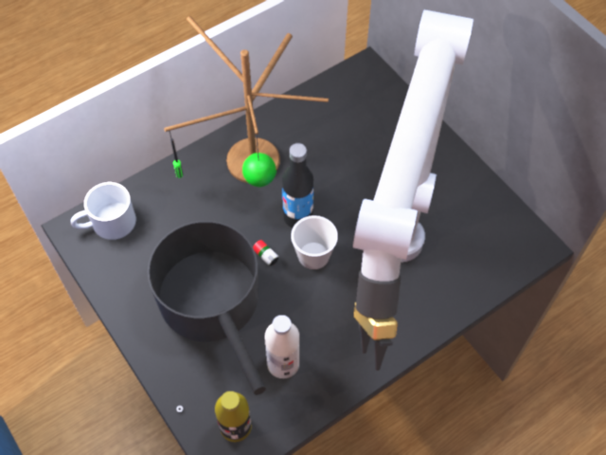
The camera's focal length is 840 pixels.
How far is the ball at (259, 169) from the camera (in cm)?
158.1
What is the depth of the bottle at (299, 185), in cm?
159.6
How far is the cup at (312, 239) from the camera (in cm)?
164.6
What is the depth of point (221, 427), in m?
1.437
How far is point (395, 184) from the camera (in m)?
1.208
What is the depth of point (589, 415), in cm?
224.3
